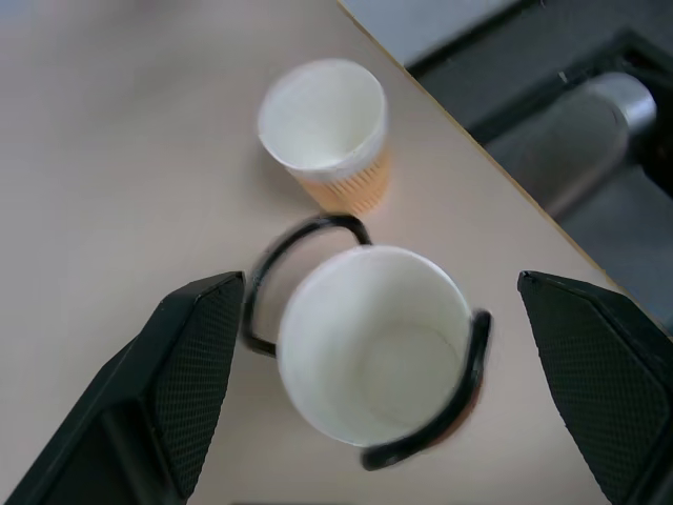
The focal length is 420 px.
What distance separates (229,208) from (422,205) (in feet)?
0.468

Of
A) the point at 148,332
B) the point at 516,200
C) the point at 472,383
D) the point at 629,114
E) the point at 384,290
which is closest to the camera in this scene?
the point at 148,332

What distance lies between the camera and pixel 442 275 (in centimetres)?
17.4

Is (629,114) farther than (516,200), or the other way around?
(629,114)

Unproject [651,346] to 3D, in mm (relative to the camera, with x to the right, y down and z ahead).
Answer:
(49, 14, 65)

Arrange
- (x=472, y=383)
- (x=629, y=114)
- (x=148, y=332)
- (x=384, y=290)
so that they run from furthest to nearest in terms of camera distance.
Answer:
(x=629, y=114) > (x=384, y=290) > (x=472, y=383) > (x=148, y=332)

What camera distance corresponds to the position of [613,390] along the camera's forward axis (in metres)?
0.069

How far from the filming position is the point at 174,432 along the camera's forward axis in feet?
0.213

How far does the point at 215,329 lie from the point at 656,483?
0.256 feet

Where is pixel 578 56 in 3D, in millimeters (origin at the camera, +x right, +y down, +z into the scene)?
(598, -495, 1018)

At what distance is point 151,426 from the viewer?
6.0cm

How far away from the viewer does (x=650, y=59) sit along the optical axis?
96.8cm

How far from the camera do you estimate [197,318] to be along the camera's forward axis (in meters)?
0.074

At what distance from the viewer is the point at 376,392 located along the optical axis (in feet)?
0.795

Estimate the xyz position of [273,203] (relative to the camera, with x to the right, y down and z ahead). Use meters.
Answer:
(-0.047, -0.038, 0.308)

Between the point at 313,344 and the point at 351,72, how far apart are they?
15.3cm

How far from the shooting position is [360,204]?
0.905 feet

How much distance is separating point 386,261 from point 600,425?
116 mm

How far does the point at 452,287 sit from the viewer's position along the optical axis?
173mm

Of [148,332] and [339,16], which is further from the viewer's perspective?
[339,16]

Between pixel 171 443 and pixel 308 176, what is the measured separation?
189 mm

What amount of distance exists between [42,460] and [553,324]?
0.307ft

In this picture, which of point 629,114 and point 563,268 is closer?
point 563,268
